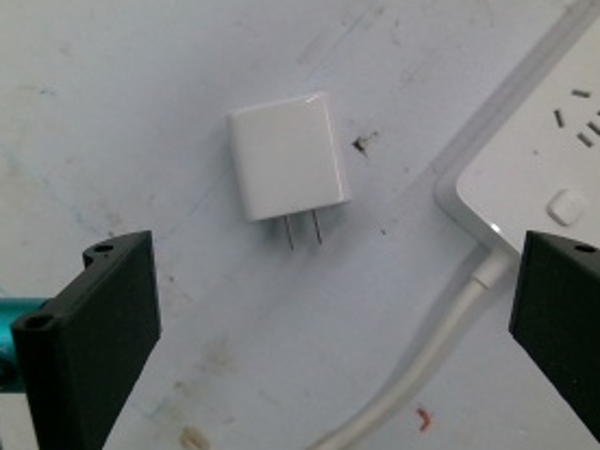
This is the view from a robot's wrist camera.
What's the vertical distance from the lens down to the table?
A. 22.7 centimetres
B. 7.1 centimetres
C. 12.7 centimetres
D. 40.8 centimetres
A.
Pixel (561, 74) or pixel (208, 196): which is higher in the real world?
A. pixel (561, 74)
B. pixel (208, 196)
A.
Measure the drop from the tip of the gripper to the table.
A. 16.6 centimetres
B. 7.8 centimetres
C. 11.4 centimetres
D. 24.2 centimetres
C.
